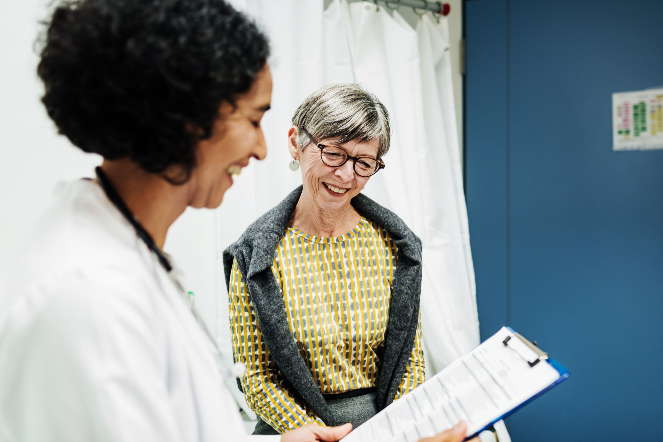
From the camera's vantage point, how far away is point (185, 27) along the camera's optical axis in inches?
18.0

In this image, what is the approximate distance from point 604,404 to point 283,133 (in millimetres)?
1724

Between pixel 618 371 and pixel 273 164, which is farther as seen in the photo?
pixel 618 371

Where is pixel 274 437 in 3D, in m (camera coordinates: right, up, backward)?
(-0.12, -0.46, -0.93)

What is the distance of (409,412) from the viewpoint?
84 centimetres

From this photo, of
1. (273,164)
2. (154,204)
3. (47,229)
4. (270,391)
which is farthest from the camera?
(273,164)

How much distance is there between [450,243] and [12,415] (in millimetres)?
1685

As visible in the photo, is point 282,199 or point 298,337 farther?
point 282,199

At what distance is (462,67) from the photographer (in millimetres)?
2037

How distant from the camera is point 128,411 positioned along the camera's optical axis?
40 centimetres

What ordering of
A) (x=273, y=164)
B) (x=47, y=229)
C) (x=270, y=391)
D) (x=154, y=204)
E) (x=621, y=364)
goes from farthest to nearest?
1. (x=621, y=364)
2. (x=273, y=164)
3. (x=270, y=391)
4. (x=154, y=204)
5. (x=47, y=229)

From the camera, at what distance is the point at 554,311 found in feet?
6.28

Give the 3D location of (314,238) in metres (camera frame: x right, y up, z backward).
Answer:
(-0.04, -0.05, -1.15)

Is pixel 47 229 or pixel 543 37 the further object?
pixel 543 37

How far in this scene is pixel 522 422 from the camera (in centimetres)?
198

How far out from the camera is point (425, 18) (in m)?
1.86

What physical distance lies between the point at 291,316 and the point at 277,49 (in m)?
0.94

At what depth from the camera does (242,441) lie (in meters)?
0.53

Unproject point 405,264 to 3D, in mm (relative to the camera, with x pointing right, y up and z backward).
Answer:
(198, -117, -1177)

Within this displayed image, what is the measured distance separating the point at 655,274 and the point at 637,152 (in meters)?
0.49

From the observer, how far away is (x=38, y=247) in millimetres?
441

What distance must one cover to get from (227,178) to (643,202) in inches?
71.7

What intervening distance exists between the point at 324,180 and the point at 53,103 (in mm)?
667
